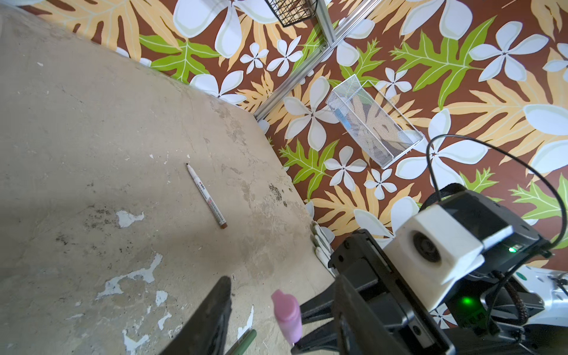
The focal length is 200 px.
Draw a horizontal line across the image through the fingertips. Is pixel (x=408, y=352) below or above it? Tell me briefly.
In the image, pixel (x=408, y=352) is below the fingertips.
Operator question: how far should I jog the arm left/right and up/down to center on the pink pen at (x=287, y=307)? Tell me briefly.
Just 0.2 cm to the right and 1.5 cm down.
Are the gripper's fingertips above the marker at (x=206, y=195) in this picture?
No.
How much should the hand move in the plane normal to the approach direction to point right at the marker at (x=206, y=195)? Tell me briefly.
It's 13.7 cm to the left and 10.3 cm down.
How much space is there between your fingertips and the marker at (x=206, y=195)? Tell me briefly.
Roughly 29.6 cm.
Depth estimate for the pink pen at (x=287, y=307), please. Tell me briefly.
10.3 cm or so.
